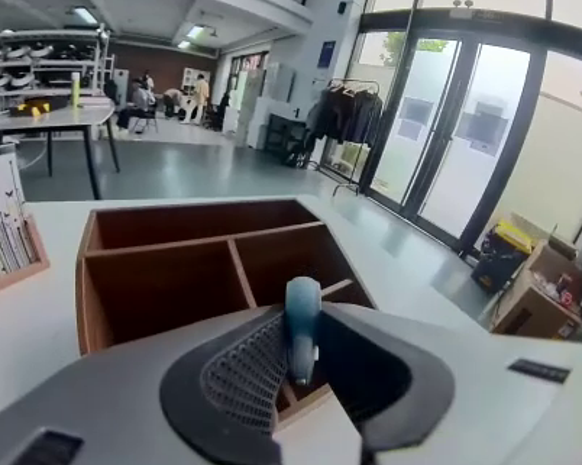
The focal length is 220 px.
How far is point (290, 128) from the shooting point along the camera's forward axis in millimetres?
3340

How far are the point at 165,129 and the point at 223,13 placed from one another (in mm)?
2723

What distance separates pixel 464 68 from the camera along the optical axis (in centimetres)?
161.2

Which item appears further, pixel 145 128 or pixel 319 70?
pixel 145 128

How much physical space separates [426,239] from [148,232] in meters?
2.73

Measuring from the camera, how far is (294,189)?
2738 mm

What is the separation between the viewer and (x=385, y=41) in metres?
2.27

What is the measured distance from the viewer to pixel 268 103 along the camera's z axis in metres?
3.43

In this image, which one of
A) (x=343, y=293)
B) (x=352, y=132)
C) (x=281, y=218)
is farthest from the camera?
(x=352, y=132)

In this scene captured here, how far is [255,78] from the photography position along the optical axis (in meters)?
3.66

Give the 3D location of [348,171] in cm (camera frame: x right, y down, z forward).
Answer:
(92.2, -96.6, 334.8)

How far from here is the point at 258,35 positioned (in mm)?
3698

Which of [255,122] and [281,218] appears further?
[255,122]

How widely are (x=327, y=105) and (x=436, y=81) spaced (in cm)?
144.3

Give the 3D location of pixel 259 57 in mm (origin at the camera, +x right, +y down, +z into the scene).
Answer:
(-771, -4078, 4137)

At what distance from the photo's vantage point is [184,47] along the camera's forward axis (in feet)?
14.38

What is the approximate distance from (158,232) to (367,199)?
3.11m

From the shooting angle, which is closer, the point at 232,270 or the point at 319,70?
the point at 232,270

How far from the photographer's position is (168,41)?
4.32 meters

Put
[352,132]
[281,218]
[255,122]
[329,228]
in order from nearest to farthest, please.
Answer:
[329,228]
[281,218]
[352,132]
[255,122]

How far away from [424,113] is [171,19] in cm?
553.1

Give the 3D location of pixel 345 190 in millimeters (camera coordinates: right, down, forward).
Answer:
(790, -601, 3077)

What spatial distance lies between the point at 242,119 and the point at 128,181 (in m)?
3.00
